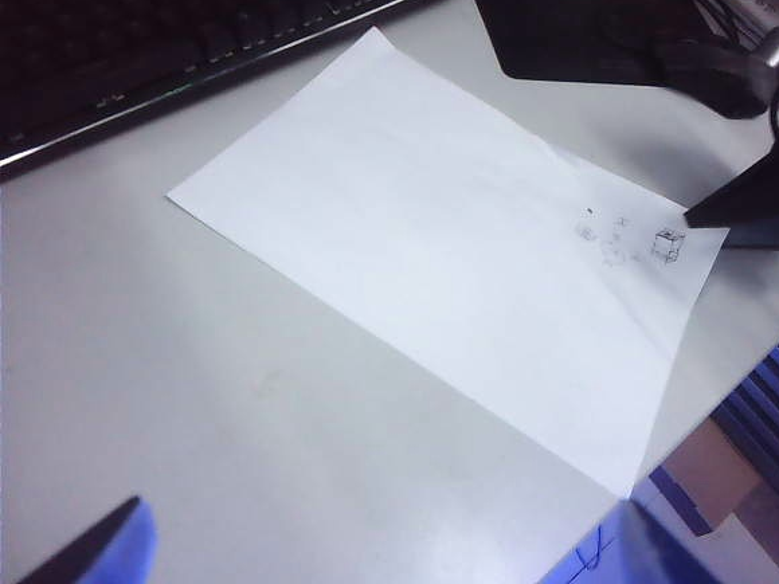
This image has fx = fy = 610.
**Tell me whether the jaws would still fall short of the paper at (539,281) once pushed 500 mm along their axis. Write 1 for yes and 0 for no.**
0

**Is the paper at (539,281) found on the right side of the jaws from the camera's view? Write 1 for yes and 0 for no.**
1

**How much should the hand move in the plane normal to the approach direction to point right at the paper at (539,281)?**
67 mm right, then 113 mm down

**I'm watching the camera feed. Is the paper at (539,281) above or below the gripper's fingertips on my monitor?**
above

